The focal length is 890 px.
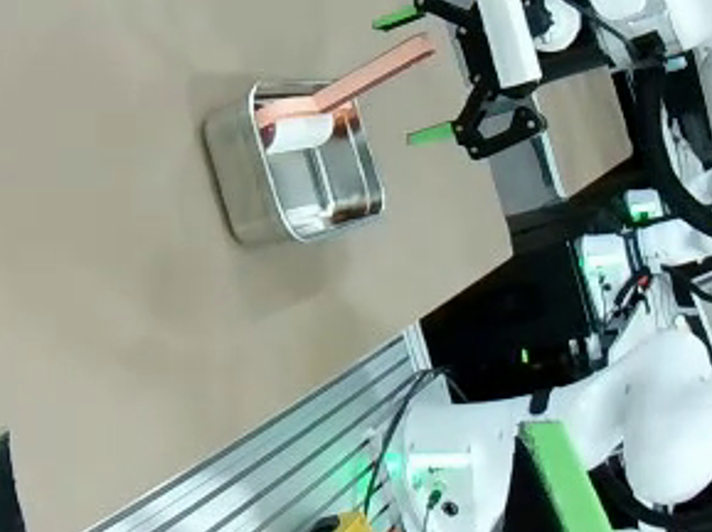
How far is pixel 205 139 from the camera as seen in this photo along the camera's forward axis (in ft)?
2.190

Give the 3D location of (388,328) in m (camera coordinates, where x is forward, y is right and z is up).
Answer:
(0.872, 0.032, -0.061)

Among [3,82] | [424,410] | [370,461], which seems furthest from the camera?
[424,410]

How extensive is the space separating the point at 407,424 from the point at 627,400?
294 mm

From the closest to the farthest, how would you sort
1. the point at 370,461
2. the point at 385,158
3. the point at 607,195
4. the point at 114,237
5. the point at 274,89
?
the point at 114,237, the point at 274,89, the point at 385,158, the point at 370,461, the point at 607,195

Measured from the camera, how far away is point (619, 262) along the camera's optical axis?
2157 mm

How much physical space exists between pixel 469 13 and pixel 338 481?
0.586 m

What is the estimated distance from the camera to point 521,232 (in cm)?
219.7

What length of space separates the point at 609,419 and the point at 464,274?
0.823 feet

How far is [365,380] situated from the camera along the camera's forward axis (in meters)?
1.113

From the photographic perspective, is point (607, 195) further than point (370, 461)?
Yes

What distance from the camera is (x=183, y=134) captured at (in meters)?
0.653

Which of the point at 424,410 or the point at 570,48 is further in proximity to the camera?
the point at 424,410

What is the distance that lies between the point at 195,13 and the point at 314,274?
9.56 inches

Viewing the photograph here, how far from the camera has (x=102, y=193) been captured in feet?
1.846

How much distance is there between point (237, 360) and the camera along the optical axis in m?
0.650

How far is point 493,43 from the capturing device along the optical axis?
1.771ft

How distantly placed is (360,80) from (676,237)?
1632mm

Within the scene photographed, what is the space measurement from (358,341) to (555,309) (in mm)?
1385

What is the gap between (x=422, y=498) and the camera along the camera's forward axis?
1.124 metres

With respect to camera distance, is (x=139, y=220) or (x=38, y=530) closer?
(x=38, y=530)

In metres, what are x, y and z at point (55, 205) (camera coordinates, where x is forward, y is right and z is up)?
(0.525, -0.183, 0.036)

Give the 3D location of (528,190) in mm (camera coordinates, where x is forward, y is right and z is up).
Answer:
(2182, 427, 181)
